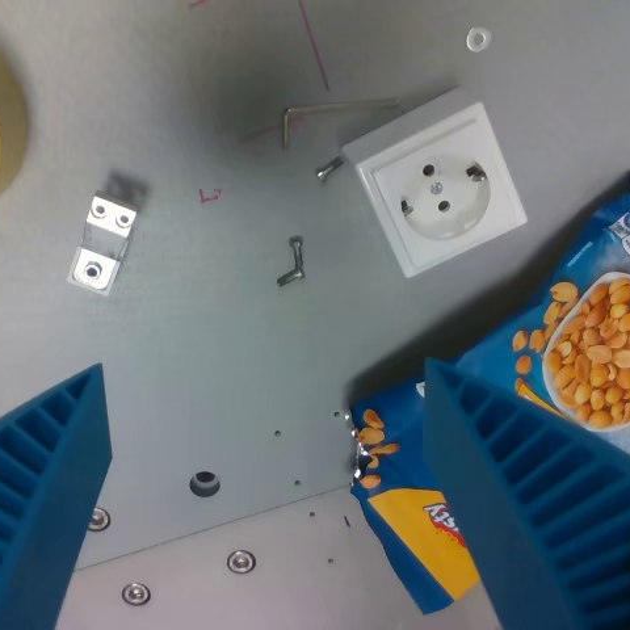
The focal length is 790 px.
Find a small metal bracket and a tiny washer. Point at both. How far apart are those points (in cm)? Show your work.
Small metal bracket: pixel (110, 219), depth ≈ 39.2 cm
Tiny washer: pixel (481, 36), depth ≈ 38.3 cm
Gap in the image plane ≈ 19.8 cm
Depth gap = 39.2 - 38.3 = 0.9 cm
Straight-line distance = √(gap in the image plane² + depth gap²) = √(19.8² + 0.9²) = 19.8 cm
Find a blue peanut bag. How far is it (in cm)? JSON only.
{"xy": [586, 353], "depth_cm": 41.3}
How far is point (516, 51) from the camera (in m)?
0.387
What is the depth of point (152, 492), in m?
0.494
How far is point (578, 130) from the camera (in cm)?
40.3
